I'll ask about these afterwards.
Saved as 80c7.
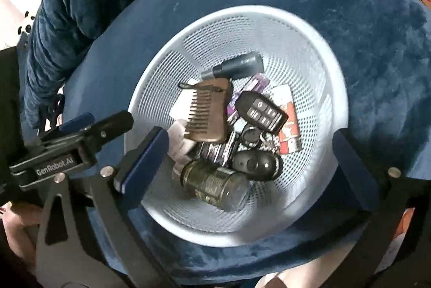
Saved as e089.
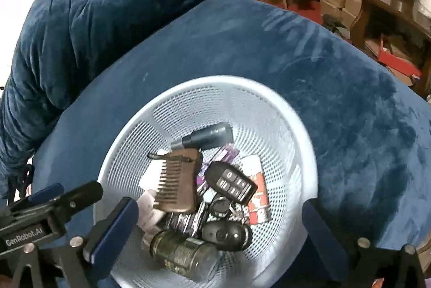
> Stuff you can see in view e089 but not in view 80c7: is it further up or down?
Up
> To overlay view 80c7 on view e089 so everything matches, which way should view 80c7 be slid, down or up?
Down
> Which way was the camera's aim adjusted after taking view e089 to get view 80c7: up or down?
Down
